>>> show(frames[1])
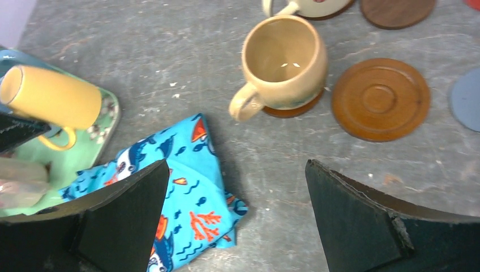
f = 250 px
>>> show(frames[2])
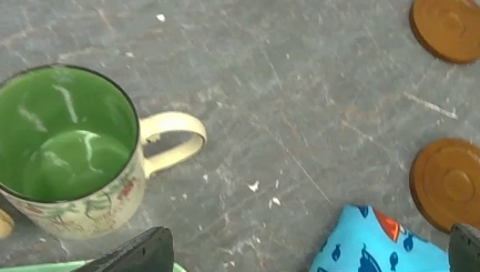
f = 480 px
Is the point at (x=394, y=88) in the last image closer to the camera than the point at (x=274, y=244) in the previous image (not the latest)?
No.
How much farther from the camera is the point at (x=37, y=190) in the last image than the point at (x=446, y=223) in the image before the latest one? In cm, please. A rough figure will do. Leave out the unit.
38
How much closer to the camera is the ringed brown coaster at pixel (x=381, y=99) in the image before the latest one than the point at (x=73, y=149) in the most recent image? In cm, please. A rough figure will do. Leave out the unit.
13
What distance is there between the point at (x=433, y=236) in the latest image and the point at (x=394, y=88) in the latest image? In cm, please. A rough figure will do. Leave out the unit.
17
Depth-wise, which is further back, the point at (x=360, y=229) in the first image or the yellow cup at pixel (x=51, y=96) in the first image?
yellow cup at pixel (x=51, y=96) in the first image
